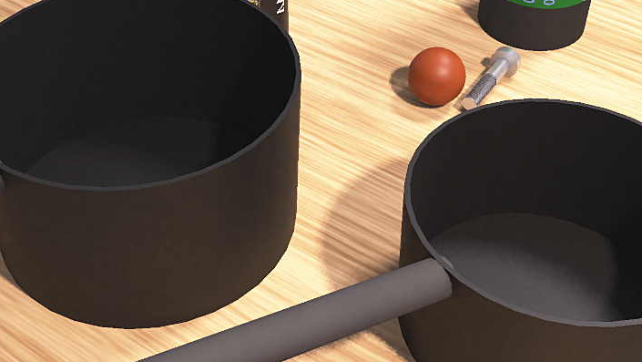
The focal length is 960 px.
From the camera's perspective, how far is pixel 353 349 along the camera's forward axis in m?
0.55

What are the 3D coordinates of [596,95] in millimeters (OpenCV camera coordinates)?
(208, -65, 728)

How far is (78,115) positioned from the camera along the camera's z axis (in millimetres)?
670

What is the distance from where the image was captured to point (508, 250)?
60.6 centimetres

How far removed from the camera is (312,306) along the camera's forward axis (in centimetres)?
43.6

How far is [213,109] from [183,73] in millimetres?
34

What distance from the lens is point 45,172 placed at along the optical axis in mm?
650

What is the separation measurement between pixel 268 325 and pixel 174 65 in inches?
11.55

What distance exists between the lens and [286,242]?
0.60 metres

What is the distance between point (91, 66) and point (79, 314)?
184mm

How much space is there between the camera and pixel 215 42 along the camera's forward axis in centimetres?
64.2

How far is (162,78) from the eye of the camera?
0.67m

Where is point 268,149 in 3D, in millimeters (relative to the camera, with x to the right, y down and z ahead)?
(-29, -17, 520)

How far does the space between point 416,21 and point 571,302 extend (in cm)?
30.9

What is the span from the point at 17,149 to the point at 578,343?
1.251 feet

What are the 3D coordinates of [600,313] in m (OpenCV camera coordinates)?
(0.165, 0.078, 0.570)

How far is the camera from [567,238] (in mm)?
614
